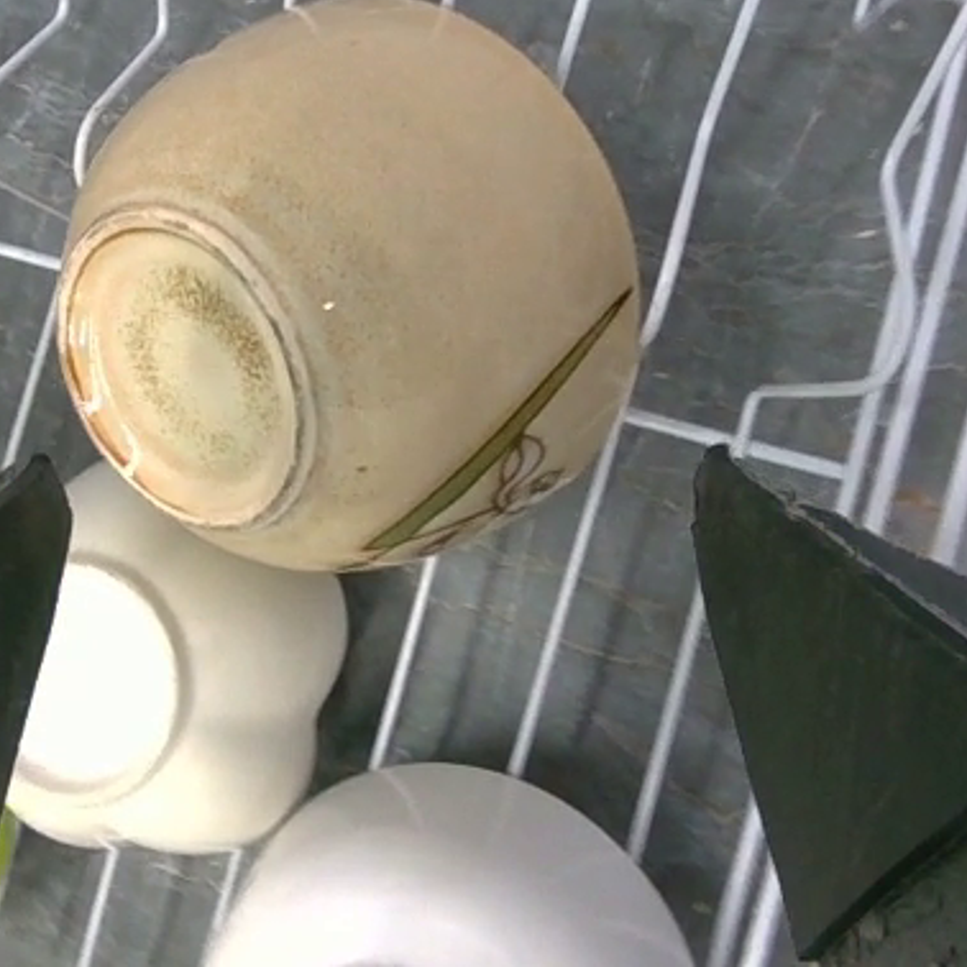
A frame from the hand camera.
Which direction on screen, down or up, brings the tan bowl located at (351, 308) to the white bowl located at (436, 865)? Return JSON. -> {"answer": "down"}
Is the tan bowl located at (351, 308) too wide to fit between the fingers when they open to 20 cm? Return JSON. -> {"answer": false}
